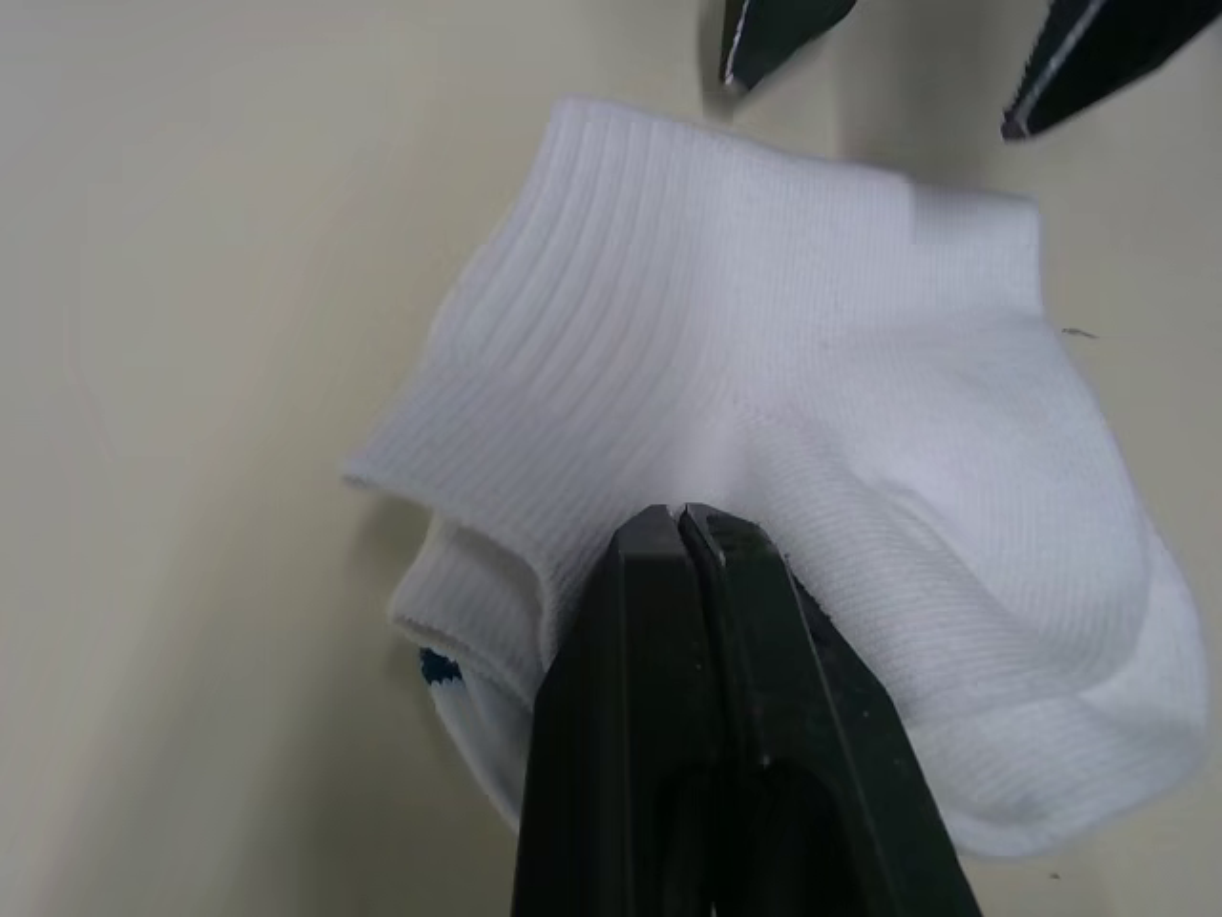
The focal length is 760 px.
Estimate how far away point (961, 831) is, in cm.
7.7
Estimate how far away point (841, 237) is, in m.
0.116
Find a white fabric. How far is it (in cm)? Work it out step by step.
Location: (799, 344)
Edge pixels: (403, 395), (1168, 558)
Size in pixels = √((1168 − 403)² + (558 − 395)²) = 782 px
Real size ≈ 10.4 cm
Distance = focal length × real size / size in pixels = 760 × 10.4 / 782 = 10.1 cm
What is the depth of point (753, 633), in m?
0.064
